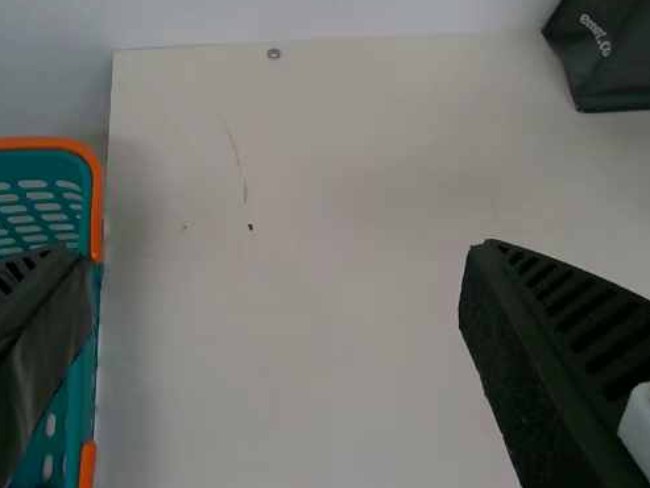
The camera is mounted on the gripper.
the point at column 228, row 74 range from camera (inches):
21
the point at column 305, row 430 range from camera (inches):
16
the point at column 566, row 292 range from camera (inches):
4
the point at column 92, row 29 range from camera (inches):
20
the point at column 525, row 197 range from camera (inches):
20
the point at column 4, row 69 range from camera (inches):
21
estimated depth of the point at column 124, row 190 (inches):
18
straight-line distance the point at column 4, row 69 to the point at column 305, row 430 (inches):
19
